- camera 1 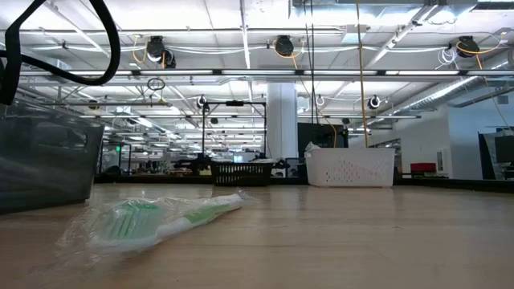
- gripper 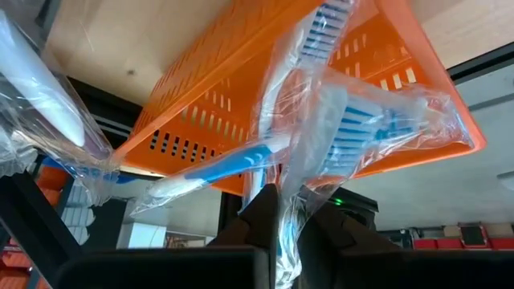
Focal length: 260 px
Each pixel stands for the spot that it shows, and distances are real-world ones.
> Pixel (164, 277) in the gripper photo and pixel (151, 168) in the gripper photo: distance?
0.130 metres
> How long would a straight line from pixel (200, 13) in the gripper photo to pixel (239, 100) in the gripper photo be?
0.074 metres
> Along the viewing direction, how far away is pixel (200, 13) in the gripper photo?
0.121 metres
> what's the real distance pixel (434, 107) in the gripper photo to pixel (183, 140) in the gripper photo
0.139 metres
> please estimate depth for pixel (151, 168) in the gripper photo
0.155 metres
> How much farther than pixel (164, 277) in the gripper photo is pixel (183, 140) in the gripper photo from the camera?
0.136 metres
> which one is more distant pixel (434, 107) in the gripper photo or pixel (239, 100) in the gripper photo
pixel (239, 100) in the gripper photo
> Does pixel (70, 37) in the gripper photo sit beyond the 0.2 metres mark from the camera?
nope
